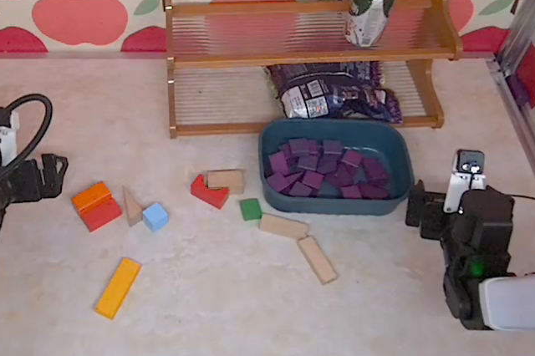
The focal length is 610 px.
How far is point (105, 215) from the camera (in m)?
1.001
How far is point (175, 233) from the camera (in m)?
0.986
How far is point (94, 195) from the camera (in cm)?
100.1
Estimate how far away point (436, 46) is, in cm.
108.5
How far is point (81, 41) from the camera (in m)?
1.254
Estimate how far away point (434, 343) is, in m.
0.882
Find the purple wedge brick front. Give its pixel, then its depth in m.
(278, 165), 1.040 m
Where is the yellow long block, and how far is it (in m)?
(115, 291), 0.916 m
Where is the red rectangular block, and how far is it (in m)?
(96, 216), 0.998 m
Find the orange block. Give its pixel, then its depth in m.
(89, 195), 1.002 m
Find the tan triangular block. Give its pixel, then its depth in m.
(134, 211), 0.985 m
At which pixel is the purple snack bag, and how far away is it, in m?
(308, 89), 1.084 m
